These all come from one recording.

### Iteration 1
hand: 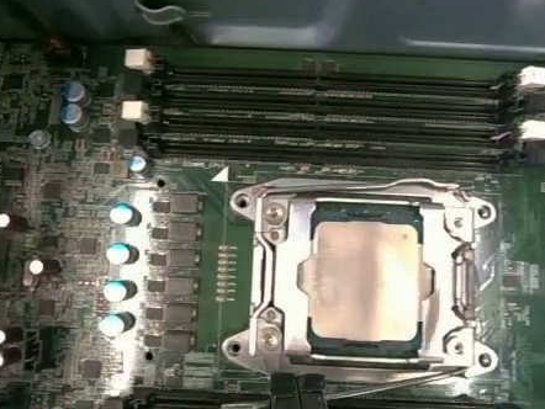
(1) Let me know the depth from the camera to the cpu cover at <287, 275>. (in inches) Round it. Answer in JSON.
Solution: {"answer_in": 7}
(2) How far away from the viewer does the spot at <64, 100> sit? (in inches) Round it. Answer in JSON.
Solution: {"answer_in": 7}
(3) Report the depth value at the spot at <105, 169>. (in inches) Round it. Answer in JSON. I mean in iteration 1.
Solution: {"answer_in": 7}

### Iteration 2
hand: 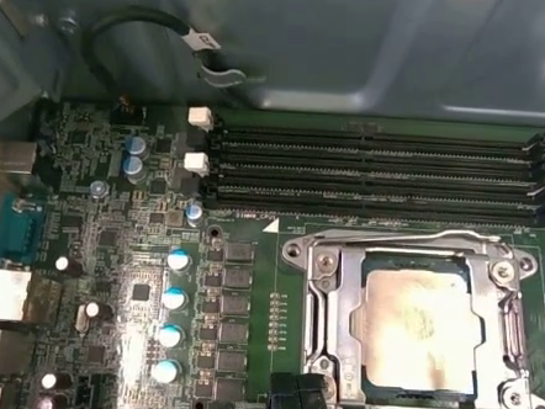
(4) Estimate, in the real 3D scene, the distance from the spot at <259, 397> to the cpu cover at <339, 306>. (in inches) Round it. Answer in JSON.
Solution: {"answer_in": 2}
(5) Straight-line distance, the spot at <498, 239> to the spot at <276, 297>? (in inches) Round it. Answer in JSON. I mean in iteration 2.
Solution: {"answer_in": 4}
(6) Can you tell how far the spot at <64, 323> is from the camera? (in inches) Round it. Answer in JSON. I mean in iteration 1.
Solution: {"answer_in": 7}
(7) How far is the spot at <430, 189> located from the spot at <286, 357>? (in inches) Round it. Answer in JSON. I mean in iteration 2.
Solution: {"answer_in": 4}
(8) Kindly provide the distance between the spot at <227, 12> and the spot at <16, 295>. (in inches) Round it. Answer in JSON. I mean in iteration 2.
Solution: {"answer_in": 5}
